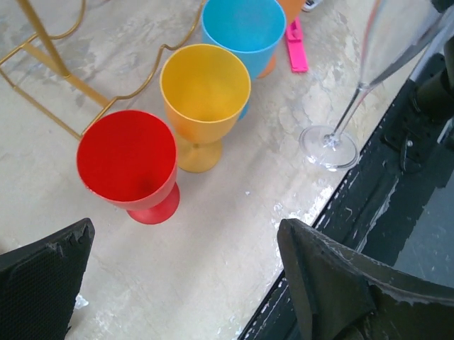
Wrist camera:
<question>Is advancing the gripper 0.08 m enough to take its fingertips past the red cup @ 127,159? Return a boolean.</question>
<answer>False</answer>
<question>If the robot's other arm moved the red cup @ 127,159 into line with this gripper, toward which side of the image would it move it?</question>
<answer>Right</answer>
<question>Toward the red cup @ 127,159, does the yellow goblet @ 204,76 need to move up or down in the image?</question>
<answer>Down</answer>
